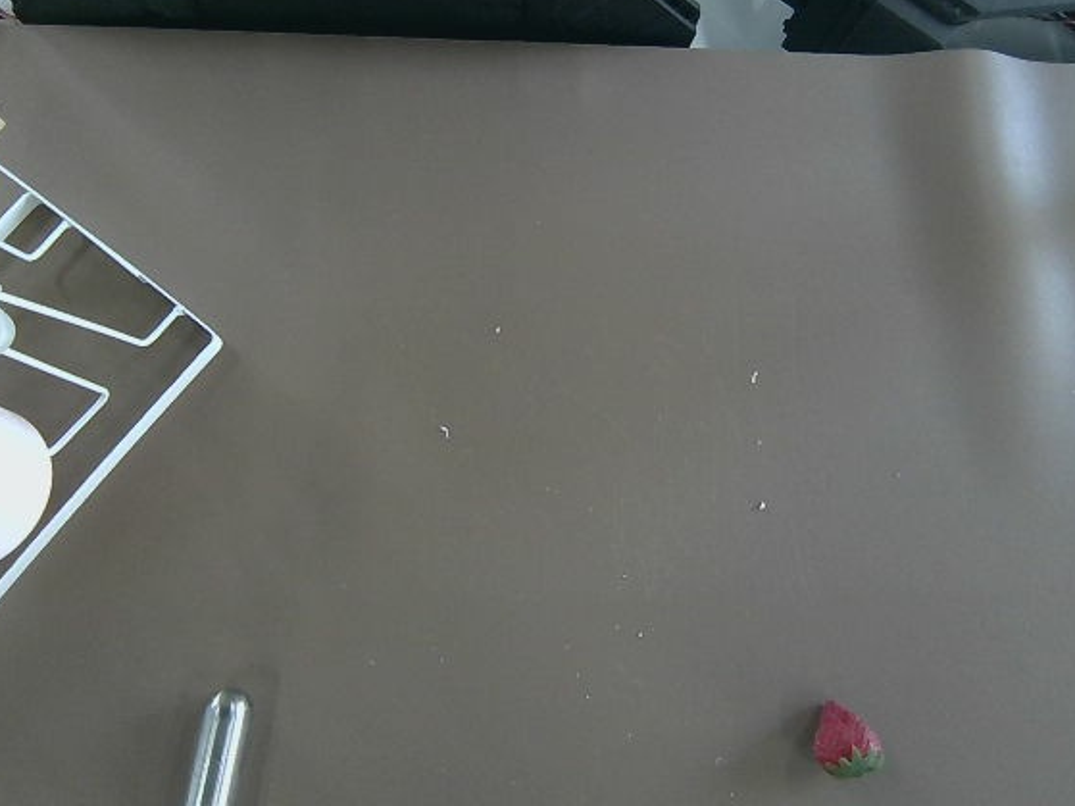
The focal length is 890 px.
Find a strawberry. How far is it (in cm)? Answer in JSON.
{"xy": [849, 749], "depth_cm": 44.3}
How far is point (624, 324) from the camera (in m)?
0.503
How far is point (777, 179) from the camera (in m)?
0.530
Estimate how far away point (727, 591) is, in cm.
47.9
